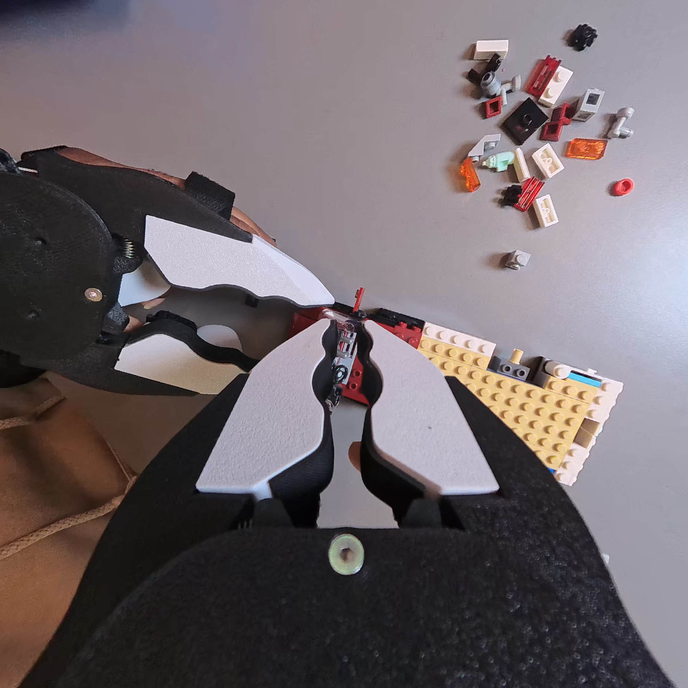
[request] Checking: how far is point <670, 576> from my camera right now in cm? Digits only.
[reply] 18.2
[request] which is deeper point <63, 171> or the tan studded deck seen at <529, 405>
[reply] tan studded deck seen at <529, 405>
[request] What depth does the camera see point <248, 419> at in cm? Digits only.
[reply] 8.0
[request] Point <316, 263> is how far from the camera in cm? Digits only.
[reply] 19.7
[request] What's the z-distance of point <644, 462> from the camera in cm? Digits only.
[reply] 17.6
[request] From the camera, how far is point <467, 245> in cm? Digits only.
[reply] 17.8
[request] I want to know how far point <524, 163> is from the camera. I need it in cm. Digits only.
[reply] 15.9
